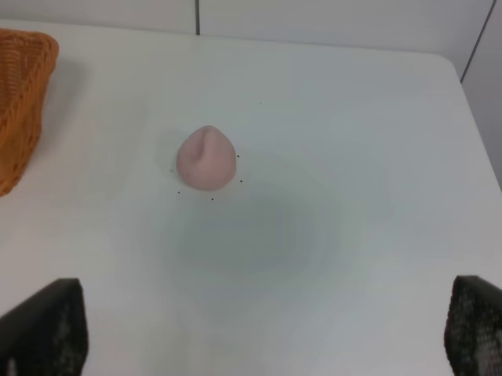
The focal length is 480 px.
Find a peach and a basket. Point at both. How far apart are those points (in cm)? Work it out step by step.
Peach: at (206, 157), depth ≈ 47.9 cm
Basket: at (20, 102), depth ≈ 45.0 cm
Difference across the image ≈ 17.8 cm
Depth difference = 47.9 - 45.0 = 2.9 cm
Distance = √(difference across the image² + depth difference²) = √(17.8² + 2.9²) = 18.0 cm
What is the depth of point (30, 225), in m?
0.458
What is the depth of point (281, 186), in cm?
50.5
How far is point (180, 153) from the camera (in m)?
0.501
